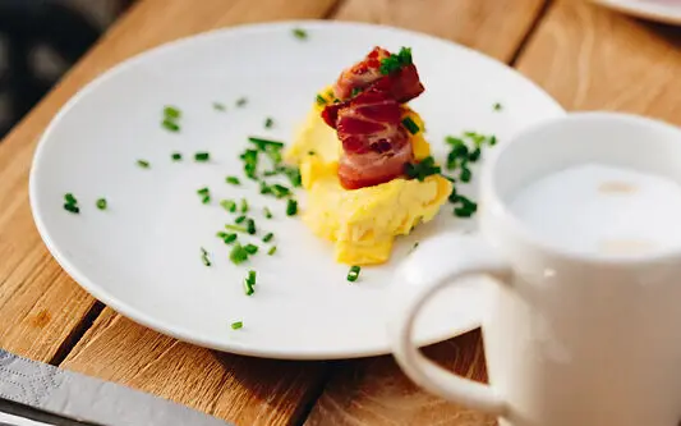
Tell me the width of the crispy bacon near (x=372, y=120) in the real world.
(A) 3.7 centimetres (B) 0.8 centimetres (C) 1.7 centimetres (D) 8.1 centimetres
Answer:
A
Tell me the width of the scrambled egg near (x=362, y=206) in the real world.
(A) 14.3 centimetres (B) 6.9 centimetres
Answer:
B
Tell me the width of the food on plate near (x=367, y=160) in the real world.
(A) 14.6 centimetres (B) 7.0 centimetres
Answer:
B
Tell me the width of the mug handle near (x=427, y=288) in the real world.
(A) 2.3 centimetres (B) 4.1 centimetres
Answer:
B
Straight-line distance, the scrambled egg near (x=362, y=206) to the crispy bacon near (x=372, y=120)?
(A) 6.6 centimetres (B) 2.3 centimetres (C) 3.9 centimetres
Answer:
C
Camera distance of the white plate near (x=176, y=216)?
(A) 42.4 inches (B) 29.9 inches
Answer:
B
